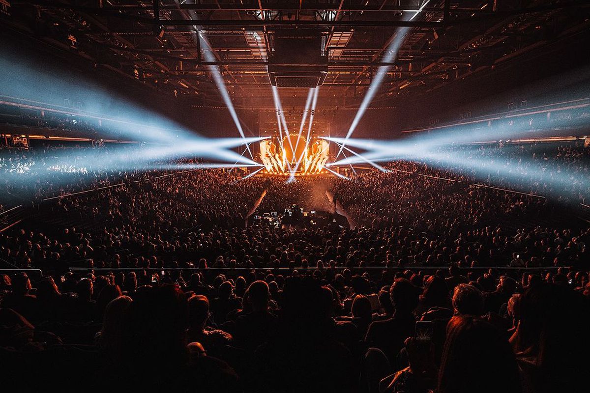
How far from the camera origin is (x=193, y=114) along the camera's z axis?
2930 cm

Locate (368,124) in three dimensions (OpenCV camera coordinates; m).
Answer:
(6.88, -6.78, 30.22)

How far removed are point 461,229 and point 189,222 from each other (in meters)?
10.5

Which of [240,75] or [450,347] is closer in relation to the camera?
[450,347]

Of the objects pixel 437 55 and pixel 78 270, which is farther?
pixel 437 55

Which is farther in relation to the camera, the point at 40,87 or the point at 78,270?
the point at 40,87

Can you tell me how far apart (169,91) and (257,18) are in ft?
55.9

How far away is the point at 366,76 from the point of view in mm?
19609

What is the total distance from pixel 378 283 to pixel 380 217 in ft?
29.3

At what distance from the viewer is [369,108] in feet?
95.9

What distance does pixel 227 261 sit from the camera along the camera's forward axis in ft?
25.0

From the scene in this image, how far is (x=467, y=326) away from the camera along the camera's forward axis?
1.19 m

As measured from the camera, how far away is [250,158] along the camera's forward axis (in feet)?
112

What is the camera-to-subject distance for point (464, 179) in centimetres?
1791

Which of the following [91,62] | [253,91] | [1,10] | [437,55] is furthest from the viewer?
[253,91]

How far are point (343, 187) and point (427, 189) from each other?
5.55 meters

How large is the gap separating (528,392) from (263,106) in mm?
29324

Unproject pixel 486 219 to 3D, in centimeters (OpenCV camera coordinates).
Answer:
(751, 92, 1258)

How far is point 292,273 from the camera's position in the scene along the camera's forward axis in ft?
19.6

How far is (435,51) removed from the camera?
13484 millimetres

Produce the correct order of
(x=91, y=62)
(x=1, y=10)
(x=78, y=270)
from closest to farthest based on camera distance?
(x=78, y=270) < (x=1, y=10) < (x=91, y=62)

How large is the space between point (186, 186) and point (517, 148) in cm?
1861

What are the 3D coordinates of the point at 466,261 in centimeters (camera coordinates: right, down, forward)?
(375, 143, 702)
